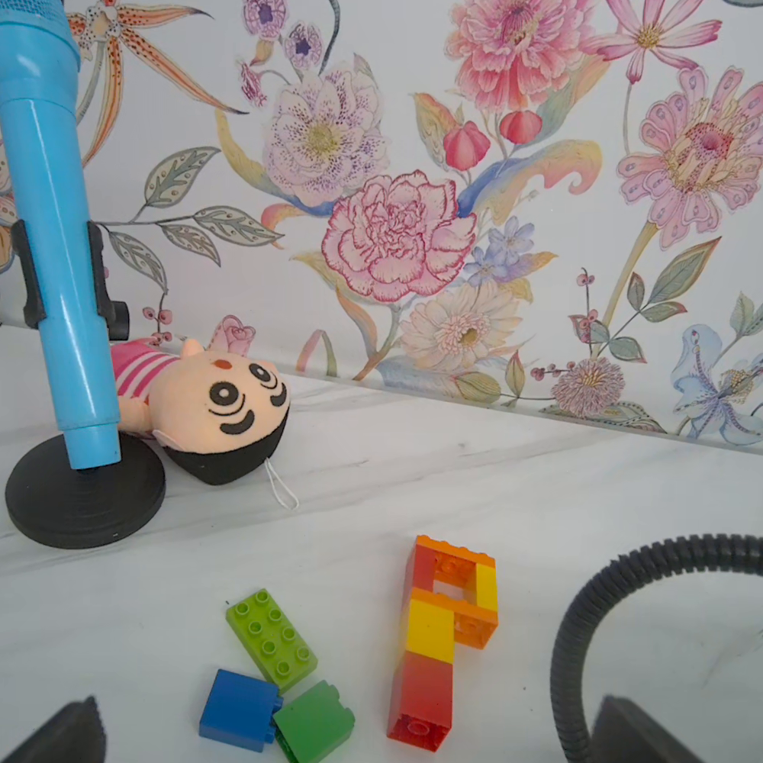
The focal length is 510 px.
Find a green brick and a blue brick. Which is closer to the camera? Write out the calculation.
Green brick: pixel (283, 656), depth ≈ 33.3 cm
Blue brick: pixel (243, 704), depth ≈ 30.0 cm
Depths: 30.0 < 33.3
Answer: blue brick
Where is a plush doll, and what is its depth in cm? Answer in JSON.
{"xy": [201, 399], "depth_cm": 39.0}
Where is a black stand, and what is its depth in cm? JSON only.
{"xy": [75, 510], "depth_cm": 37.5}
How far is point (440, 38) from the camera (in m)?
0.44
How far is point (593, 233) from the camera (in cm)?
54.8
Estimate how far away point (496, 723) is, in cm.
33.9
